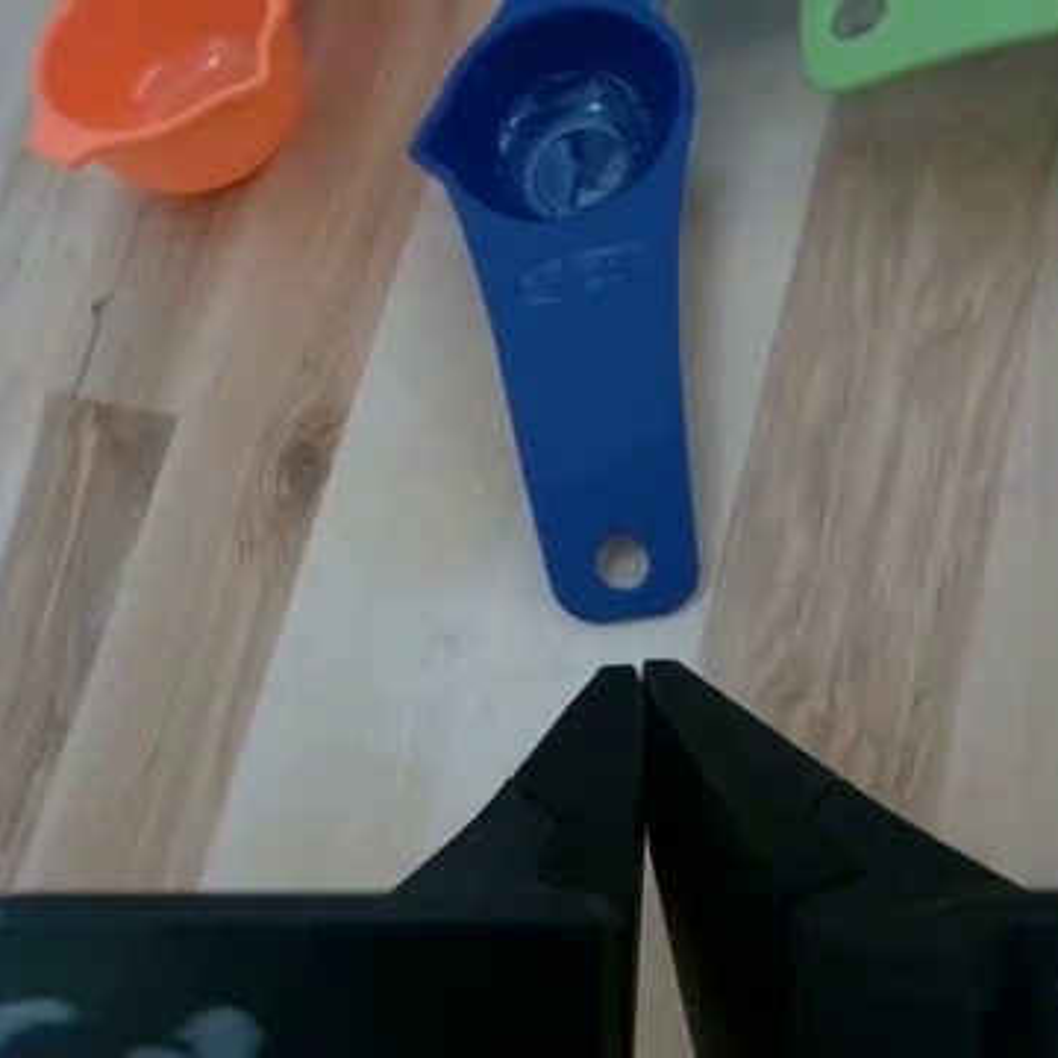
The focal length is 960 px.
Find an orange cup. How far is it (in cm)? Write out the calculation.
Position in the image: (168, 74)
Edges: (36, 96), (304, 96)
Size in pixels = 304 - 36 = 268 px
True size: about 5.9 cm
Depth = focal length * true size / size in pixels = 960 * 5.9 / 268 = 21.1 cm
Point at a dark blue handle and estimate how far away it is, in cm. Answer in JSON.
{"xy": [553, 133], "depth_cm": 20.5}
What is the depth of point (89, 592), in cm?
22.0
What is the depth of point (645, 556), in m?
0.184
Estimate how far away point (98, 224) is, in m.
0.247
